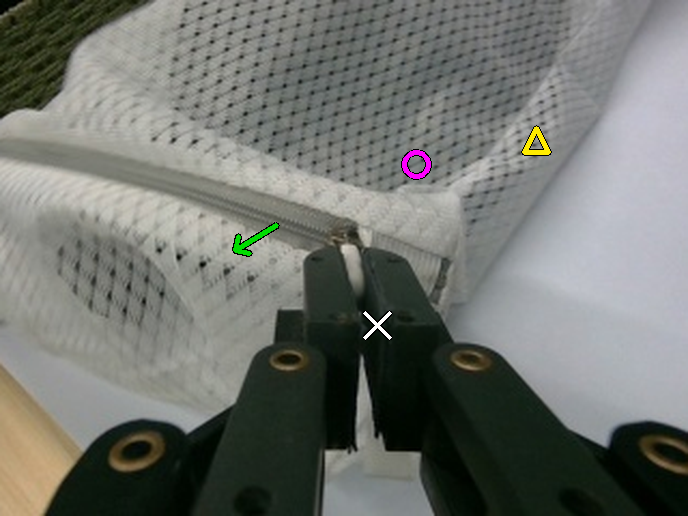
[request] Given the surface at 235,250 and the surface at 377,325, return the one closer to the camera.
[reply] The surface at 377,325.
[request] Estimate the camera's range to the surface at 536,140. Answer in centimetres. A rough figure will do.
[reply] 22 cm.
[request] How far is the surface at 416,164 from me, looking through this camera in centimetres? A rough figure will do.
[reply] 24 cm.
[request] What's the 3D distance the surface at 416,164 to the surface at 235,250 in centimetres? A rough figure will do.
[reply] 13 cm.
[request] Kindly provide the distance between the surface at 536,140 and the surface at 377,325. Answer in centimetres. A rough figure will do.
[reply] 17 cm.
